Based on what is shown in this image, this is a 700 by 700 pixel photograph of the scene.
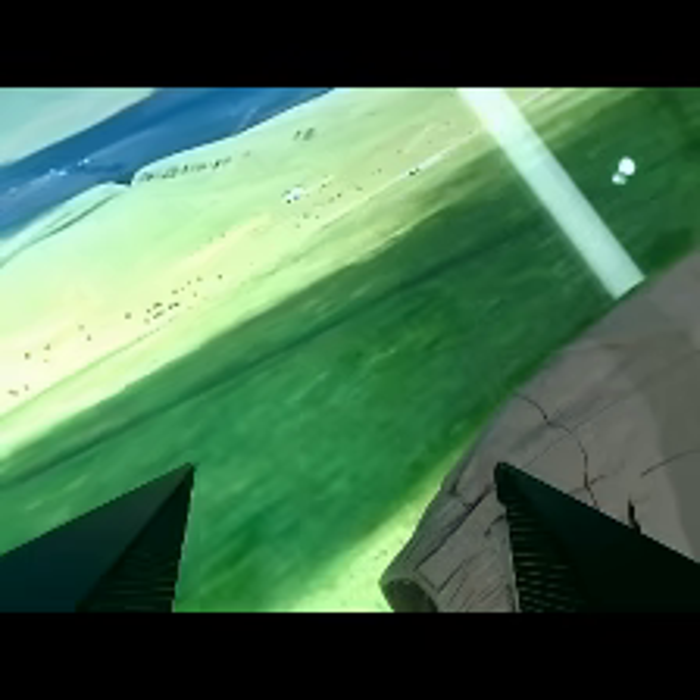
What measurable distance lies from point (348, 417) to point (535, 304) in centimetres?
11.5

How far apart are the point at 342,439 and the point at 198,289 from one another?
0.090 m

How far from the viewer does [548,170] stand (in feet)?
1.290

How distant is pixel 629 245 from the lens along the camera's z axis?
15.54 inches

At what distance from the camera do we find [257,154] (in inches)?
13.76

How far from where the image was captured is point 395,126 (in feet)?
1.228

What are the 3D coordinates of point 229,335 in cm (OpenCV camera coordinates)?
(-4.2, -1.2, 32.5)

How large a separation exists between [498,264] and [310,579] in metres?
0.177

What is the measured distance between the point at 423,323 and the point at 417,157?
8.7 cm

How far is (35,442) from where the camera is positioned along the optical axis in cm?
29.5

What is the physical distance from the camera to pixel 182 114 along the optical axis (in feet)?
1.131

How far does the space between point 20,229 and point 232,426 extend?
12.1 cm

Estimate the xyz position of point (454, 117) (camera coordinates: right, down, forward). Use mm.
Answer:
(66, -126, 386)

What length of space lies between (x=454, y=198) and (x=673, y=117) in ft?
0.511

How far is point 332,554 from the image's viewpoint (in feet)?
1.026

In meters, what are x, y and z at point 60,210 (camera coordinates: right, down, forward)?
(-0.113, -0.065, 0.320)

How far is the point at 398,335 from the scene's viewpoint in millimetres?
346

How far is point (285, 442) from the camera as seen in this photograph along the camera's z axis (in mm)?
319
